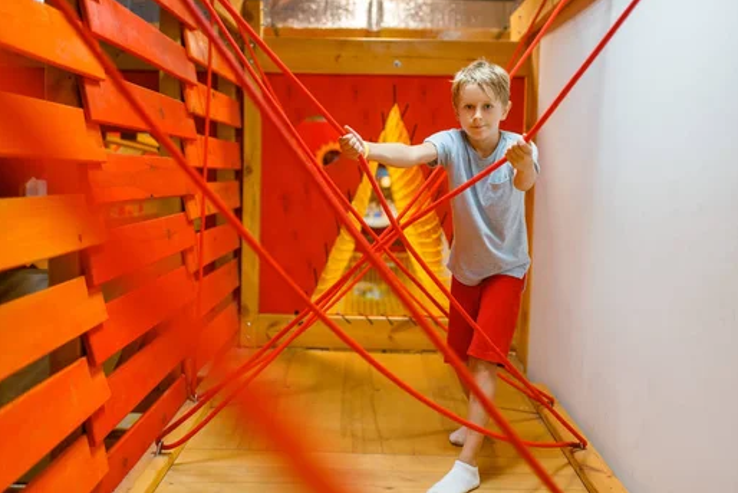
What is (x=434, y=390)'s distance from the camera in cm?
205

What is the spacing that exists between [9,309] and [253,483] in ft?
2.37

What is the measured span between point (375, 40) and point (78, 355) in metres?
1.64

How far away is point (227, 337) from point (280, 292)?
0.88 ft

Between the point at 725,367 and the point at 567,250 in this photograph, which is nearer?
the point at 725,367

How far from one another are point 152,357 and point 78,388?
1.42ft

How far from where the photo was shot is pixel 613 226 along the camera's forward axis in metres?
1.50

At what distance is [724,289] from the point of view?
3.40 ft

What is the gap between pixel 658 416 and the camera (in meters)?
1.25

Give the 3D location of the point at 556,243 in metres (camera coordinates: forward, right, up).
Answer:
(1.96, 0.56, 0.01)

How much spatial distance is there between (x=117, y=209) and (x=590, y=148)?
1426mm

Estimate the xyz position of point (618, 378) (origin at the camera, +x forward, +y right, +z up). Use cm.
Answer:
(145, 55, -29)

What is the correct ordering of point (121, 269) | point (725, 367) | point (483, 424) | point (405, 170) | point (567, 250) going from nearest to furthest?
point (725, 367)
point (121, 269)
point (483, 424)
point (567, 250)
point (405, 170)

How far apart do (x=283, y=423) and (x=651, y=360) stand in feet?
3.01

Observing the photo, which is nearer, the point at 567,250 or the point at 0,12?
the point at 0,12

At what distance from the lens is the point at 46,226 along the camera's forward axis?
98cm

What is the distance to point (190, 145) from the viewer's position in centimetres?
176

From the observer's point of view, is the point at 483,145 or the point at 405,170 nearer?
the point at 483,145

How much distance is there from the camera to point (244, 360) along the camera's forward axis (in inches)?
88.5

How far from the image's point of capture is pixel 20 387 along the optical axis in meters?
1.48

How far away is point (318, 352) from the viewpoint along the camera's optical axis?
2.40 m

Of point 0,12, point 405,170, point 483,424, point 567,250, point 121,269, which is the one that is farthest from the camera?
point 405,170

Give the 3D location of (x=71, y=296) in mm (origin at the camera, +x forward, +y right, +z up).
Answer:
(1070, -490, -83)
